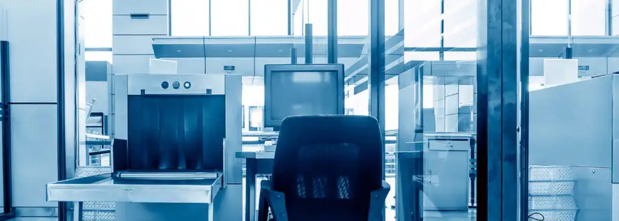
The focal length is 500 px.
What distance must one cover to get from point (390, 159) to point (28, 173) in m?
3.63

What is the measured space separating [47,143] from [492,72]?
15.1 feet

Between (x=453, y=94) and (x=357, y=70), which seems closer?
(x=453, y=94)

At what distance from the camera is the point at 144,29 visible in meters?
8.33

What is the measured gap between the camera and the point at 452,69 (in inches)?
105

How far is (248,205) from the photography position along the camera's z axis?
9.13 feet

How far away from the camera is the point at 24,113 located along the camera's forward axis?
4858 millimetres

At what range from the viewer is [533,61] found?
4160 millimetres

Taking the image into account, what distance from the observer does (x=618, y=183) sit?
128 inches

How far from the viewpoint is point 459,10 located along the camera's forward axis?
223 cm

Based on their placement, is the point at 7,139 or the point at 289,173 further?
the point at 7,139

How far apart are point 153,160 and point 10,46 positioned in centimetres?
304

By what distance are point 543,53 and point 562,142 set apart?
1504 mm

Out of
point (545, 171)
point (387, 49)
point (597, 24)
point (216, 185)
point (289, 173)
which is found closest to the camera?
point (289, 173)

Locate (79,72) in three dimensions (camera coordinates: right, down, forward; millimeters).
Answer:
(-1604, -267, 3400)

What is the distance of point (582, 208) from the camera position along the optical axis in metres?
3.54

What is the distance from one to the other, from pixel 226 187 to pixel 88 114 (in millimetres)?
3739

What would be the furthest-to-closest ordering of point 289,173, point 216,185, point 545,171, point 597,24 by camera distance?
point 597,24
point 545,171
point 216,185
point 289,173

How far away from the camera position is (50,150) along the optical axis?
486cm

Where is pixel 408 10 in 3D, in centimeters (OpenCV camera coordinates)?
(68, -68, 342)

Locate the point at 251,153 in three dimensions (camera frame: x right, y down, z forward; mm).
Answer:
(-312, 230, 2634)

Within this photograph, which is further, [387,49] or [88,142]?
[88,142]

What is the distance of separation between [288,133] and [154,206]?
1.48 m
